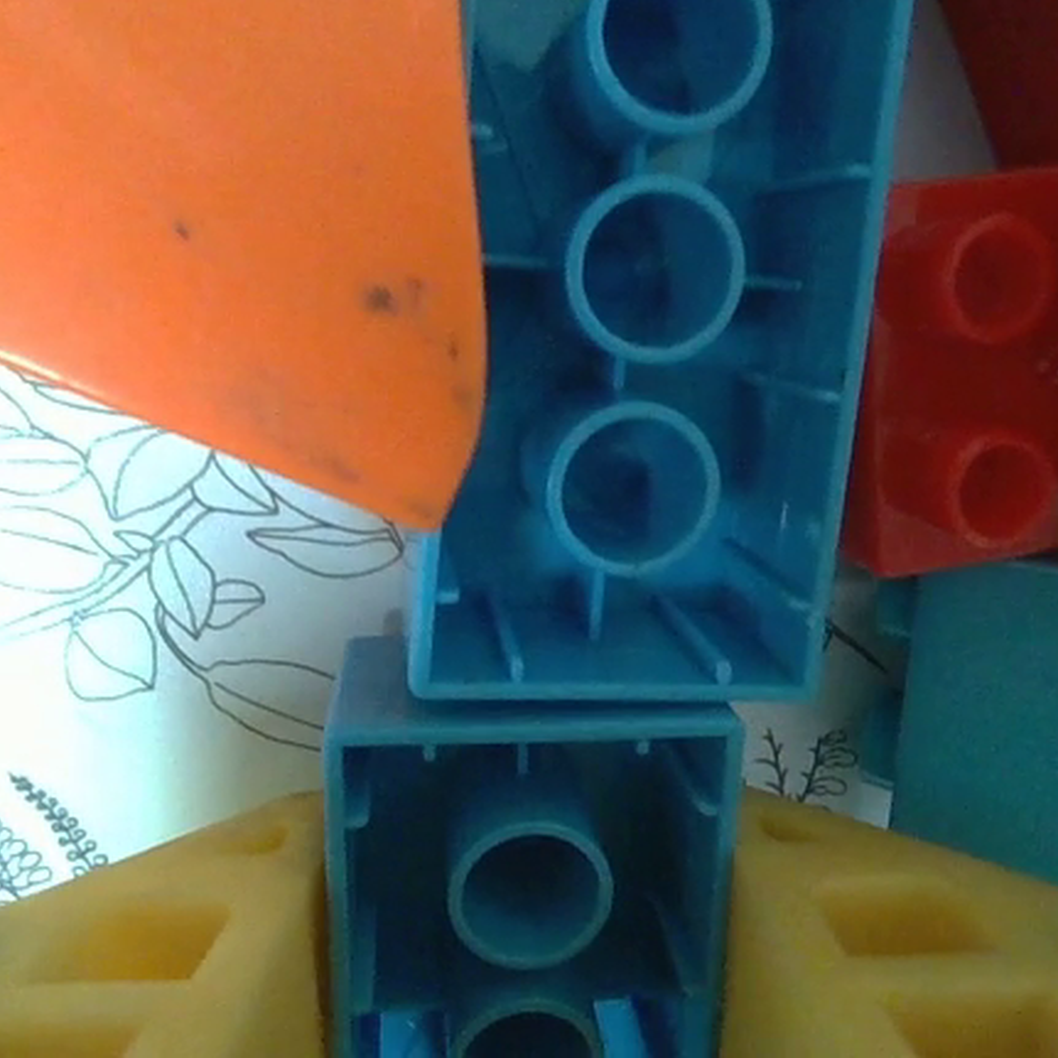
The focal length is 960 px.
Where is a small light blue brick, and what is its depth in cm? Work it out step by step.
Location: (452, 813)
Endpoints: (327, 846), (735, 846)
Span in pixels = 735 − 327 = 408 px
Actual span ≈ 3.2 cm
Distance = focal length × actual span / span in pixels = 960 × 3.2 / 408 = 7.5 cm
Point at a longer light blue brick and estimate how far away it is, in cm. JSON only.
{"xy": [661, 298], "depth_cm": 7.6}
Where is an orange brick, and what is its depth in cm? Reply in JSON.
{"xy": [158, 175], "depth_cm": 5.3}
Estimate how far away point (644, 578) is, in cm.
8.4
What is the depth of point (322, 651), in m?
0.09
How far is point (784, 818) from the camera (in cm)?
8.2
